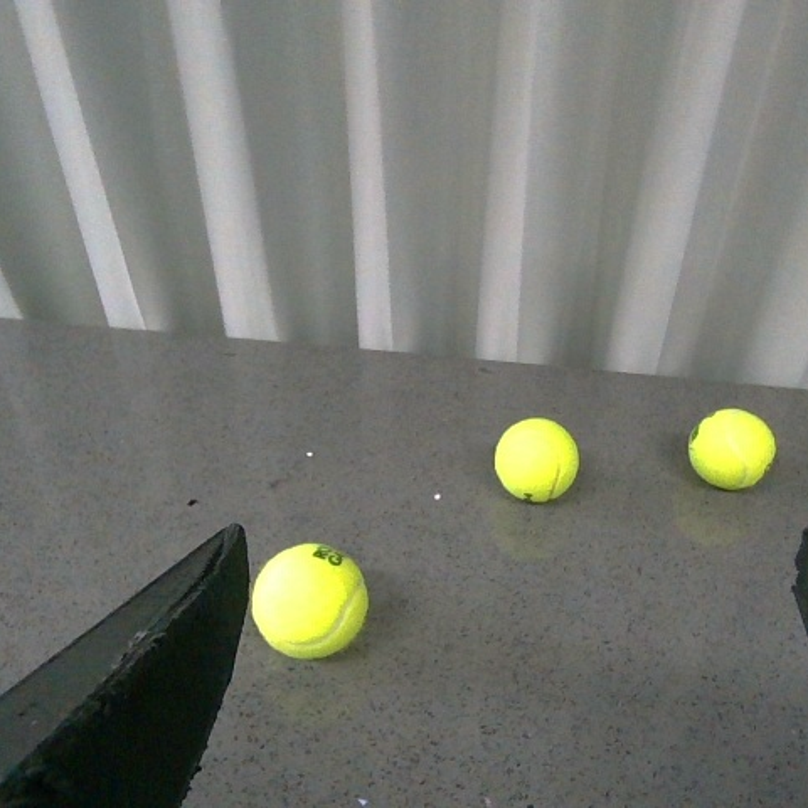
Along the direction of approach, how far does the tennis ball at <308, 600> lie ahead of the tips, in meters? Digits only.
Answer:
0.199
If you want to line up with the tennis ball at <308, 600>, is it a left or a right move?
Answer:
left
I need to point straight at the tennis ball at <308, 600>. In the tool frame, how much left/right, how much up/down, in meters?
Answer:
left: 0.092; down: 0.212
